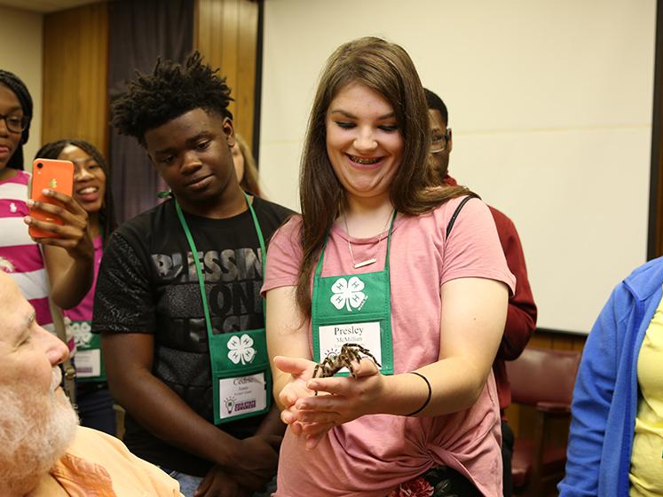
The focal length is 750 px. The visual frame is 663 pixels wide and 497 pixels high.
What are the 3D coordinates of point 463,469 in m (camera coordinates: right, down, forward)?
(0.28, 0.47, 1.59)

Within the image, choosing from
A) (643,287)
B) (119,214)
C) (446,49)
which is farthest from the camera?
(119,214)

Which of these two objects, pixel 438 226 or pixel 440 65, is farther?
pixel 440 65

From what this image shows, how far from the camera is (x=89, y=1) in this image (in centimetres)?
697

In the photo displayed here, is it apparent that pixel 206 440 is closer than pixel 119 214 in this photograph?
Yes

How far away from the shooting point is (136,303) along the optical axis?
2117 mm

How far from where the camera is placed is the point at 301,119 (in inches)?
224

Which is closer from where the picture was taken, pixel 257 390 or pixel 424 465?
pixel 424 465

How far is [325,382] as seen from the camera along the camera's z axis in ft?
4.41

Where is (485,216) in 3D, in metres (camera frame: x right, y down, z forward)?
(0.36, -0.07, 1.73)

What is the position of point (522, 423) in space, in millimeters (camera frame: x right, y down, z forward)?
(1186, 1090, 4621)

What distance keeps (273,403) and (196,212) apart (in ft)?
1.99

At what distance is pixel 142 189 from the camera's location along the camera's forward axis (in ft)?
21.5

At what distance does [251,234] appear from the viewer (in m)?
2.27

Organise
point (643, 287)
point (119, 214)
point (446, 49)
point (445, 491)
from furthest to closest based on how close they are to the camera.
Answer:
point (119, 214)
point (446, 49)
point (643, 287)
point (445, 491)

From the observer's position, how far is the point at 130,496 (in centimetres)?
154

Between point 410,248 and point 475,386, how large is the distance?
342 mm

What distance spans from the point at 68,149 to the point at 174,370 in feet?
6.80

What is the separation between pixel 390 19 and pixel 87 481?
430cm

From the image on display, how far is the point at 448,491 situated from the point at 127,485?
0.67 meters

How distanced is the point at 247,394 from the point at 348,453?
1.96 feet

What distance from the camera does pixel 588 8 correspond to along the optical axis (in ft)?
13.8

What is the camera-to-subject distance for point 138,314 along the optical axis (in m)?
2.11
